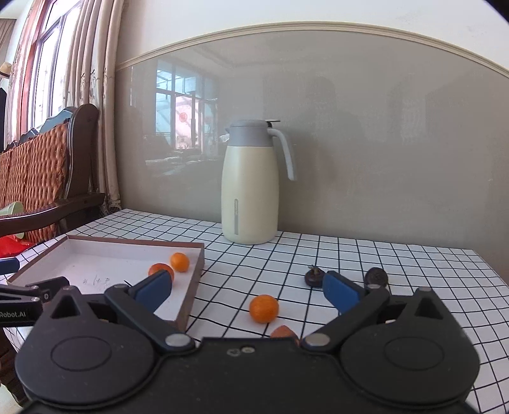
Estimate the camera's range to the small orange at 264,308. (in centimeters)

28.7 cm

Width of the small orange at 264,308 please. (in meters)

0.038 m

